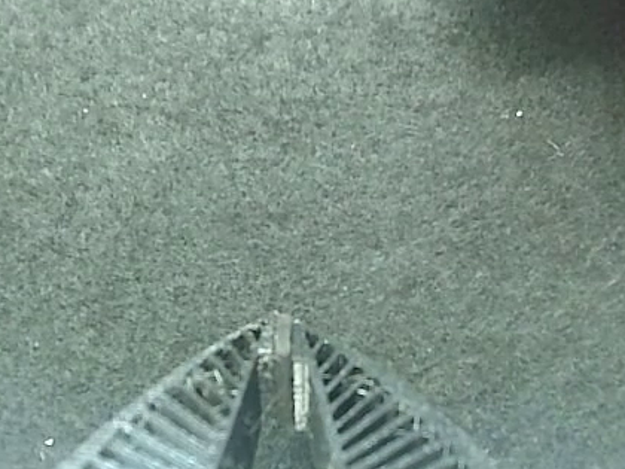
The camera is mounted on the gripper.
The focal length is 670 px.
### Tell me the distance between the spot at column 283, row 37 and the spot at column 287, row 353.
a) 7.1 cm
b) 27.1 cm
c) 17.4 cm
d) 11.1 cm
a

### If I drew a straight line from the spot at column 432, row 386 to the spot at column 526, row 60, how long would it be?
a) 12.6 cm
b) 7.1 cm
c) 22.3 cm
b

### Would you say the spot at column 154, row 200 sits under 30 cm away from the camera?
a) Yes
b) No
a

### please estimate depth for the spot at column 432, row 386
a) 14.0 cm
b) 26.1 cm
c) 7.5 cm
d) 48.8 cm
a

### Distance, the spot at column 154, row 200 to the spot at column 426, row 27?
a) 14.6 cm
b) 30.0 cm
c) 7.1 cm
c

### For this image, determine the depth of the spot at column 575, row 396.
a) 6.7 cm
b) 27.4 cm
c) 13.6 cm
c

